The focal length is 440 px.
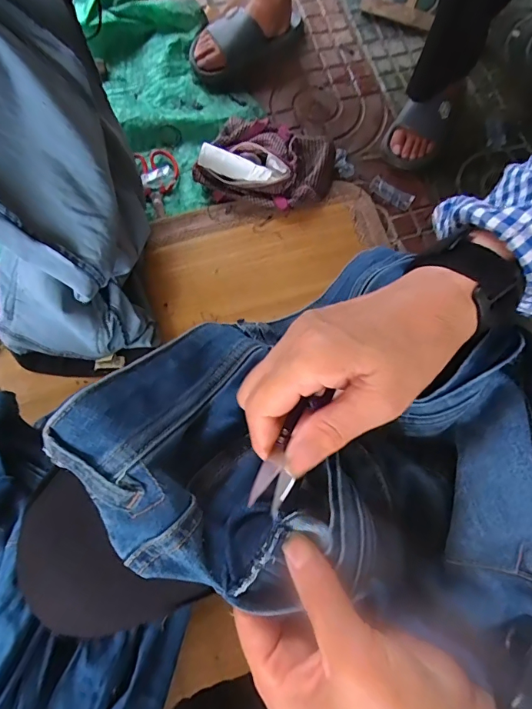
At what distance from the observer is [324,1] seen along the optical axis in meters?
0.93

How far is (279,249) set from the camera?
83.0 cm

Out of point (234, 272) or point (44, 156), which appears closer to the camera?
point (44, 156)

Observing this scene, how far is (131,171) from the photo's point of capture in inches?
29.08

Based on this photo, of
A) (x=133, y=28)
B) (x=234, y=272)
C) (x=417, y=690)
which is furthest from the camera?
(x=133, y=28)

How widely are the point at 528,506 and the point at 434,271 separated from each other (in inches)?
5.01

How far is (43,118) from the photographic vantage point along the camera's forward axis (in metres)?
0.53

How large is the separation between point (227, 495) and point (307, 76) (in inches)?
37.22

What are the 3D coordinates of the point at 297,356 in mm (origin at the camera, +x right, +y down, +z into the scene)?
(16, 1, 217)

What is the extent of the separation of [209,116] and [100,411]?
32.26 inches

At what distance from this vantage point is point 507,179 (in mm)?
263

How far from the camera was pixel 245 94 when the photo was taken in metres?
0.92

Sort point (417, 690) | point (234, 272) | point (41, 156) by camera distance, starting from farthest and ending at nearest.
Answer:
point (234, 272), point (41, 156), point (417, 690)

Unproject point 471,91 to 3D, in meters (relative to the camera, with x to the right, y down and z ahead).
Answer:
(0.439, -0.560, 0.947)

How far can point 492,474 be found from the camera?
0.23m

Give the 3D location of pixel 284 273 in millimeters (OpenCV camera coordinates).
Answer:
(33, -149, 815)

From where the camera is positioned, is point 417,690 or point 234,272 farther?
point 234,272

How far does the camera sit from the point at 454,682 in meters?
0.20

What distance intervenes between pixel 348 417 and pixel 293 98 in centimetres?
90.5

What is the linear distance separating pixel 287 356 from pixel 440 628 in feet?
0.55

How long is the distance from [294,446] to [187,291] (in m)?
0.63

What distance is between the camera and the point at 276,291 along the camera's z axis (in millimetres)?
802

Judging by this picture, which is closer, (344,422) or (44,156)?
(344,422)
